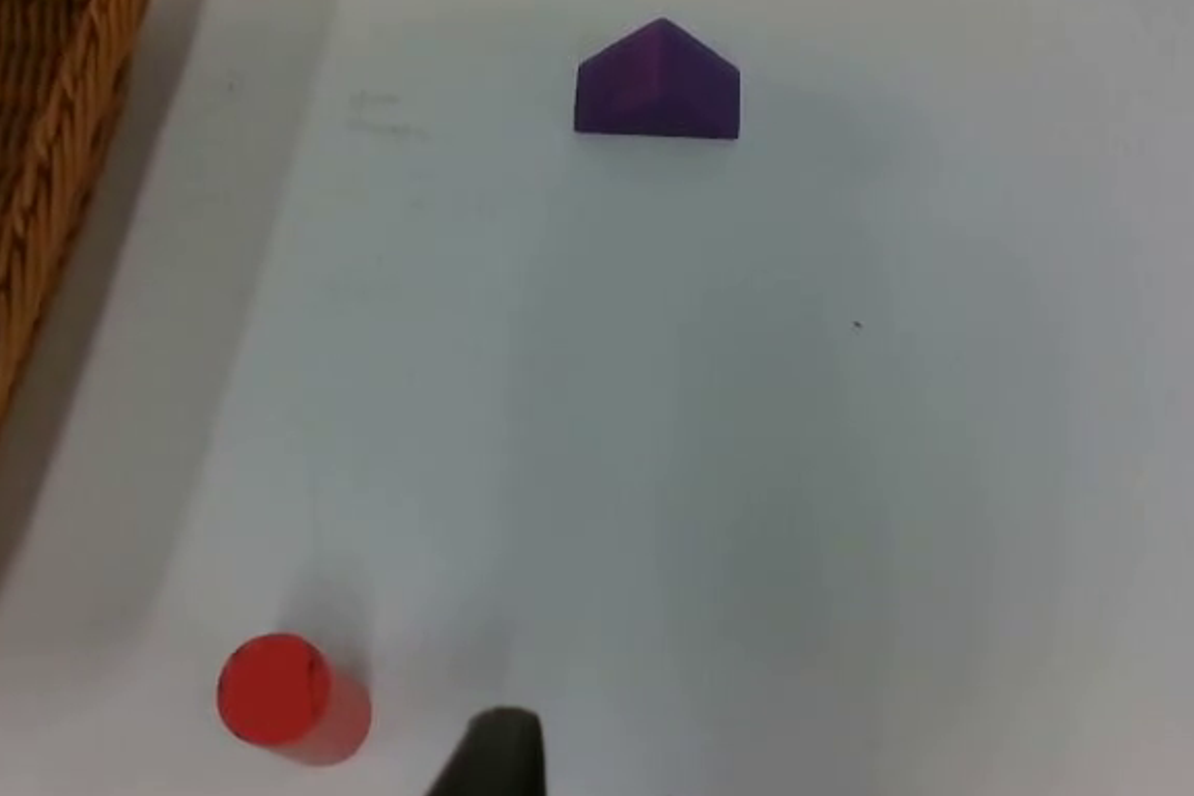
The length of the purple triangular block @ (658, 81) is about 2 inches.
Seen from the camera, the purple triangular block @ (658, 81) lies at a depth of 17 inches.
